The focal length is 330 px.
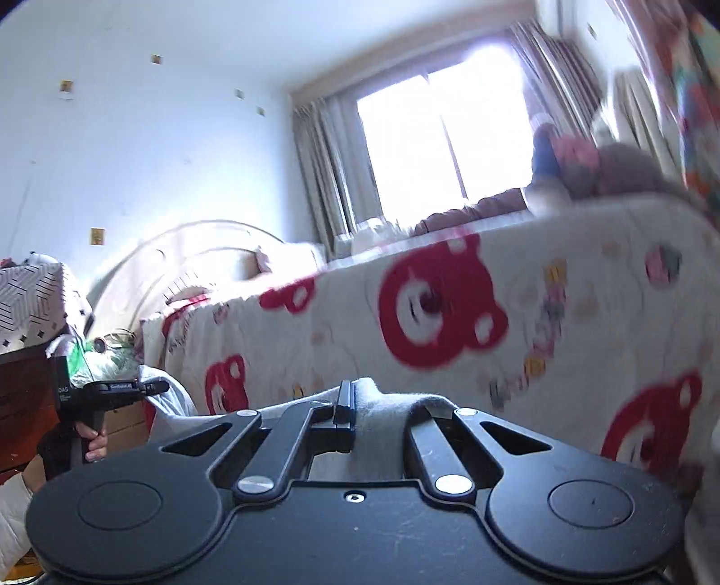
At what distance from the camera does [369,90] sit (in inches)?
89.80

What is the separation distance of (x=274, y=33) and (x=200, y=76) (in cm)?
60.5

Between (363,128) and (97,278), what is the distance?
2.143m

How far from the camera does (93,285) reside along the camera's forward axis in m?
1.146

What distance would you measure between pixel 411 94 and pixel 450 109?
0.342m

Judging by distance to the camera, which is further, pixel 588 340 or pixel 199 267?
pixel 199 267

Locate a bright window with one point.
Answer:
[437,140]

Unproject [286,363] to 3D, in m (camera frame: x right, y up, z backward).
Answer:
(-0.150, -0.105, -0.723)

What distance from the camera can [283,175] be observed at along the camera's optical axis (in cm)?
227.5

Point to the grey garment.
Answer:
[383, 414]

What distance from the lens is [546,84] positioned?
5.284 feet

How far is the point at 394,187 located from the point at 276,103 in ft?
4.015

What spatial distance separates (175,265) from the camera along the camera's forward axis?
1.483 metres

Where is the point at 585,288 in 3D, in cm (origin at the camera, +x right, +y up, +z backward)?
(36.1, 4.3, -43.7)

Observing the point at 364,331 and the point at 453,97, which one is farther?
the point at 453,97

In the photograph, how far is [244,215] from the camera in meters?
1.930

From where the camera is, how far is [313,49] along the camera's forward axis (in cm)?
197.3

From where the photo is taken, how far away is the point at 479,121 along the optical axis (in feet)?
6.433

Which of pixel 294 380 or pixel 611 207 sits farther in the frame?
pixel 294 380
